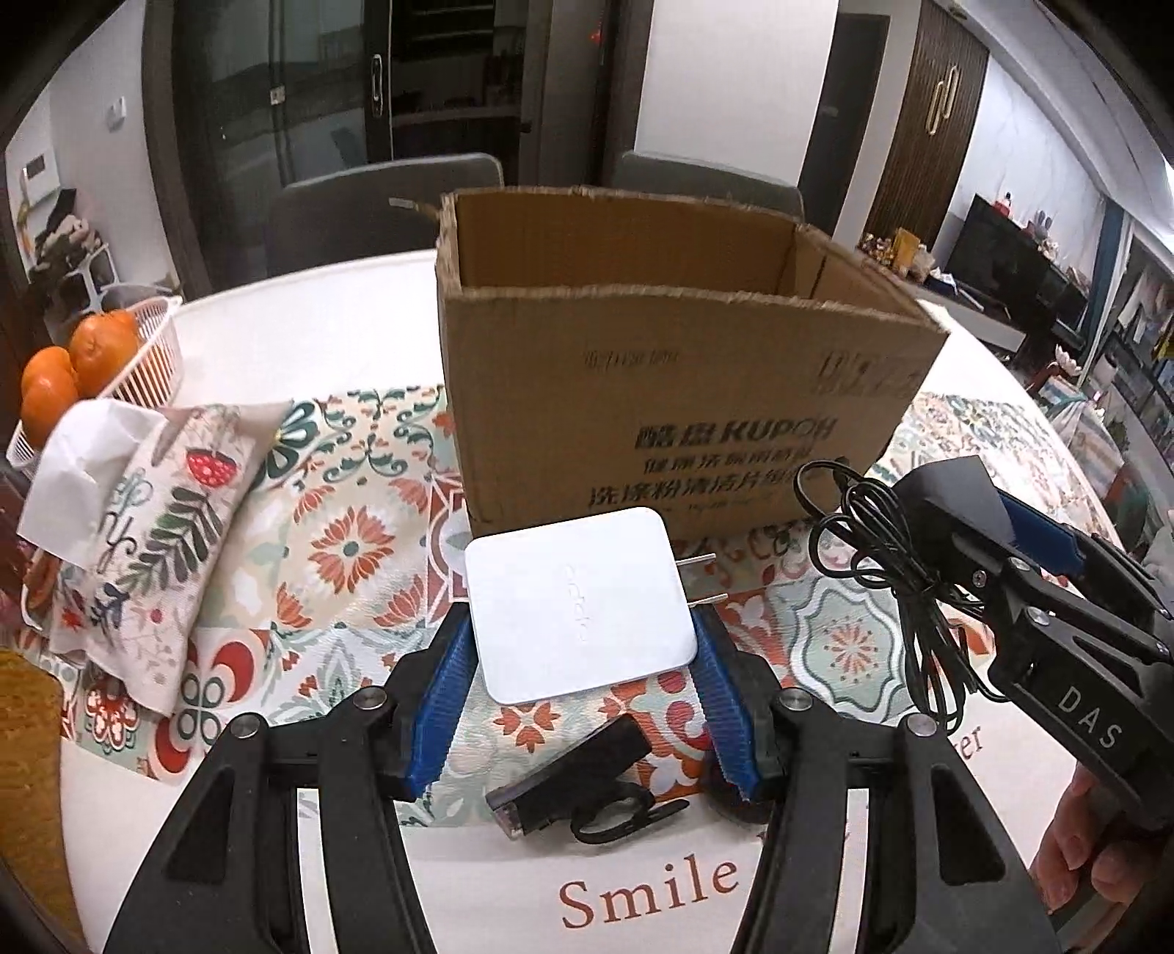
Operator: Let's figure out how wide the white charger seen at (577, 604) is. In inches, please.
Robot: 2.1 inches
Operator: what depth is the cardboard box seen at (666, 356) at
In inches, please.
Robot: 5.5 inches
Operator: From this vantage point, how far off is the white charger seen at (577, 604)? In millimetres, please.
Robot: 109 millimetres
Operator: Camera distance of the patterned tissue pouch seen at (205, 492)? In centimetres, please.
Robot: 19.6 centimetres
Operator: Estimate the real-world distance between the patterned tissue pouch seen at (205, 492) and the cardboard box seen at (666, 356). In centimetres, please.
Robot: 25.7 centimetres
